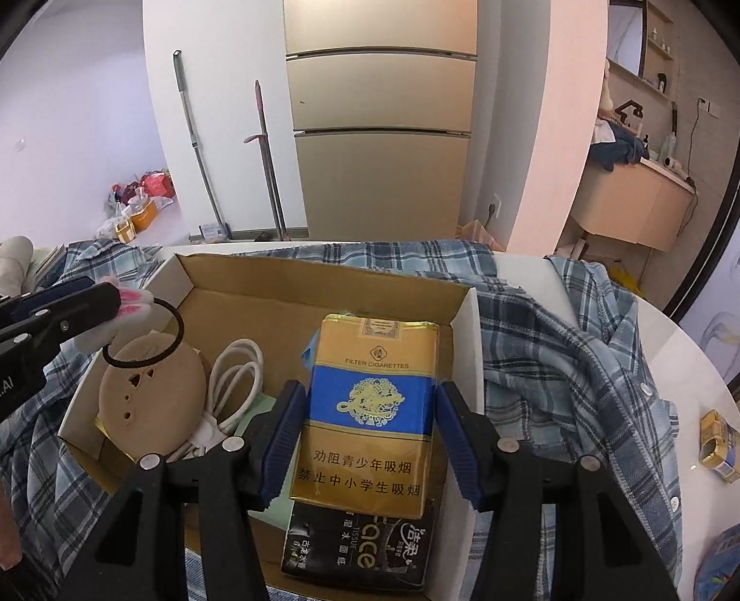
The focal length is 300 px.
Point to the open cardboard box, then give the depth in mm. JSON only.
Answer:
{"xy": [468, 322], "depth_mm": 172}

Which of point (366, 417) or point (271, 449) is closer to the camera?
point (271, 449)

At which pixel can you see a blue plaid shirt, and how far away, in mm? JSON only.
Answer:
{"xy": [561, 356], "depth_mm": 157}

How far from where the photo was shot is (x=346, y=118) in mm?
733

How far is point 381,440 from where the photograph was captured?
0.10 metres

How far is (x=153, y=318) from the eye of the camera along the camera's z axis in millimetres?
193

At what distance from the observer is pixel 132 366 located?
0.14 meters

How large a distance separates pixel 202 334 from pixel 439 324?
18.1 centimetres

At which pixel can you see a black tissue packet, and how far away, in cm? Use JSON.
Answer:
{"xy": [363, 548], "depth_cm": 9.4}

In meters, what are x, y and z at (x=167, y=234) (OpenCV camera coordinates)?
(-1.483, -0.496, 1.775)

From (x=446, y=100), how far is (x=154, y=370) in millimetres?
873

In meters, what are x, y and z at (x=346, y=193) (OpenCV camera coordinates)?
(-0.074, -0.344, 0.908)

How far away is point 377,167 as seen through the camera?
2.748ft

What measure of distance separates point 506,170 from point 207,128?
142.3 centimetres

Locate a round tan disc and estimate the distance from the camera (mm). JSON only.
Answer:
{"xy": [150, 399], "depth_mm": 127}

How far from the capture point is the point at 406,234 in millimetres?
1013

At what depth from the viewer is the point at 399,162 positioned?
2.698 feet

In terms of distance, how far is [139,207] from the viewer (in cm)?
183.0

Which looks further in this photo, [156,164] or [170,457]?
[156,164]

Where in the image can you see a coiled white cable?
[234,373]

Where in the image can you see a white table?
(697, 373)

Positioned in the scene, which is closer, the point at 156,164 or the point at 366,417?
the point at 366,417

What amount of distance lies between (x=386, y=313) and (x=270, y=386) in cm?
9.5
